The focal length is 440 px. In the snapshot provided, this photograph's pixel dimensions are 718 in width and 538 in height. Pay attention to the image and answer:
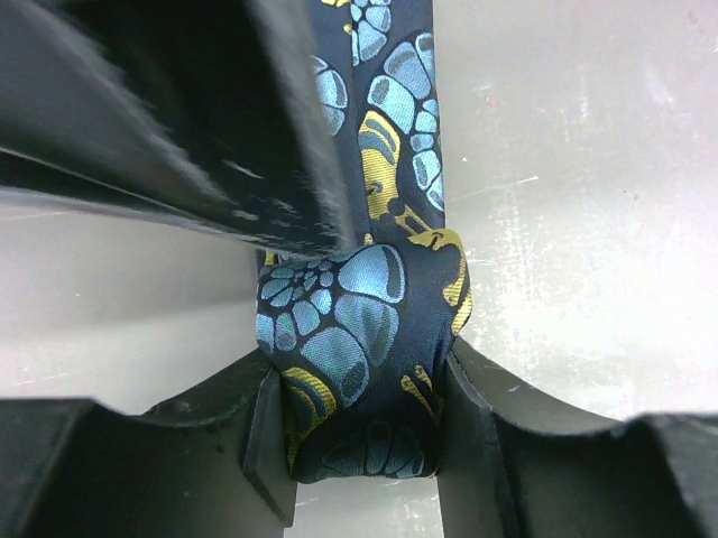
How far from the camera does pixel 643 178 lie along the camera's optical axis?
14.8 cm

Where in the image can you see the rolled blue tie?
[359,336]

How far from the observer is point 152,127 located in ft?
0.22

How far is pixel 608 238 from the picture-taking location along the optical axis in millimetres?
150

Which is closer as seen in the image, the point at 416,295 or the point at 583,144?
the point at 416,295

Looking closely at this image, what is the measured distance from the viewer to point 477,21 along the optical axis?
0.15 meters

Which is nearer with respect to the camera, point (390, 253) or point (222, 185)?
point (222, 185)

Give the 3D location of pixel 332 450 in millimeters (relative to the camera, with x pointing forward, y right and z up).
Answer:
(116, -9, -48)

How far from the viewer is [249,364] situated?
0.328 feet

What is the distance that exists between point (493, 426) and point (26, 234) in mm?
176

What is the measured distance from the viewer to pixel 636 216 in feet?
0.49

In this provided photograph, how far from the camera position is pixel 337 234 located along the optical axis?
0.10m

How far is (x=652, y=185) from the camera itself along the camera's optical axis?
148 millimetres

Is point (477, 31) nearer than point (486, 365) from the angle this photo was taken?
No

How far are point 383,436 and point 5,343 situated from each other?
0.488 feet

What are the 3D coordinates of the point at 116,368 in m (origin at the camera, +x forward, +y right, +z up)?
(0.161, -0.092, -0.037)

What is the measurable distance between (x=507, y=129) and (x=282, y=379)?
0.11 m

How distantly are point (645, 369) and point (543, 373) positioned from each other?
3.5 centimetres
